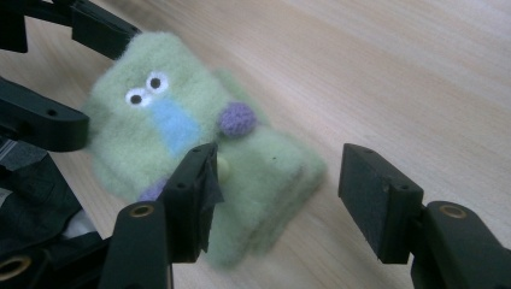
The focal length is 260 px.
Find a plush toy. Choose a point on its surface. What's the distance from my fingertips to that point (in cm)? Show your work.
Where the fingertips would meet: at (275, 159), depth ≈ 11.2 cm
Plush toy: at (164, 107), depth ≈ 11.4 cm
Ahead = object depth - fingertip depth = 11.4 - 11.2 = 0.2 cm
Right of the fingertips ≈ -4.8 cm
Down from the fingertips ≈ -2.3 cm
Straight-line distance = sqrt(ahead^2 + right^2 + down^2) = sqrt(0.2^2 + (-4.8)^2 + (-2.3)^2) = 5.3 cm
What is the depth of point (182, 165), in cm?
7.7
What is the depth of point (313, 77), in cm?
15.3
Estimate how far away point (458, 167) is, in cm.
11.8
